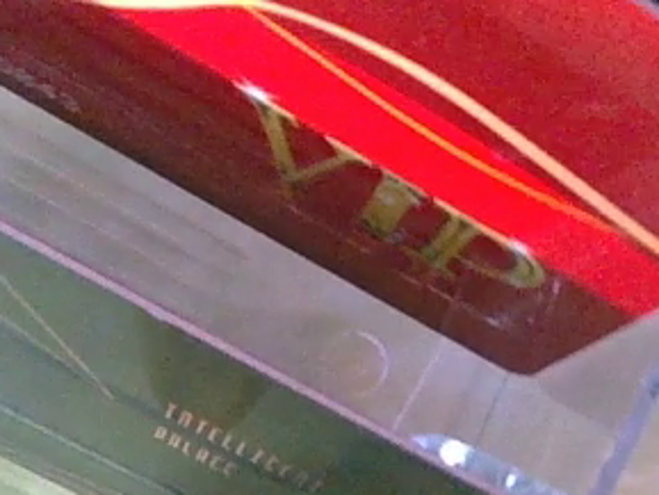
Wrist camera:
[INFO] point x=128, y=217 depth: 0.118 meters
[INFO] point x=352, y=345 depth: 0.117 meters
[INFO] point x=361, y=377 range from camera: 0.116 meters
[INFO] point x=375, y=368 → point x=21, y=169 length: 0.050 meters
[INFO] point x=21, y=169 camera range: 0.117 meters
